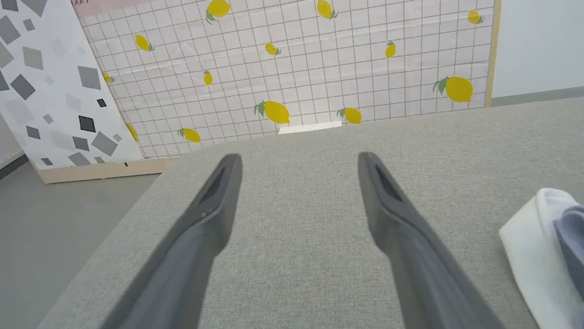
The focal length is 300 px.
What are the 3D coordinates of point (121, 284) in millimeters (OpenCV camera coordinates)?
(-168, 118, 293)

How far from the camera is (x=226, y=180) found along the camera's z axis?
92 mm

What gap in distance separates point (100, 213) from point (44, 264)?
21.5 centimetres

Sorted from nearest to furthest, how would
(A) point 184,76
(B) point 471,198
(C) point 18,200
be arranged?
(B) point 471,198, (A) point 184,76, (C) point 18,200

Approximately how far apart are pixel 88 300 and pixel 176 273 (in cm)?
30.7

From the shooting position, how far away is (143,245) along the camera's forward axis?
0.334m

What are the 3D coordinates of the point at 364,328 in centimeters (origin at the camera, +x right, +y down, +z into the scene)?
(5.1, 11.5, 21.5)

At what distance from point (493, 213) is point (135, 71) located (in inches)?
40.49

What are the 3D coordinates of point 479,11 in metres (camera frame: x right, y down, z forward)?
(0.504, -0.412, 0.757)

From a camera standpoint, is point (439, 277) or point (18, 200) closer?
point (439, 277)

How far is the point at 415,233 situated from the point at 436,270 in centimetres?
1.1

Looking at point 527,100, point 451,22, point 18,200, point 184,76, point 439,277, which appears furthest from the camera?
point 18,200

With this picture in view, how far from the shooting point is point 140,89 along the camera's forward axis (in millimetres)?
969

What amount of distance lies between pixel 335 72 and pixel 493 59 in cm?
44.9

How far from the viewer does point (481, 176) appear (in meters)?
0.307

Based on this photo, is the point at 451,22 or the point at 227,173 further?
the point at 451,22

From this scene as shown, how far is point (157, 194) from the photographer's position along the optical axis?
425 mm

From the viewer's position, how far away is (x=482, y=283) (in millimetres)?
220

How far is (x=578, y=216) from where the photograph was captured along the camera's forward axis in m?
0.186

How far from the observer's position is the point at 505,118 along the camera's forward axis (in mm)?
405

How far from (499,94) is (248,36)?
904 mm

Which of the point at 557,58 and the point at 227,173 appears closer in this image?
the point at 227,173

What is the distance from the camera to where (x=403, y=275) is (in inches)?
2.98
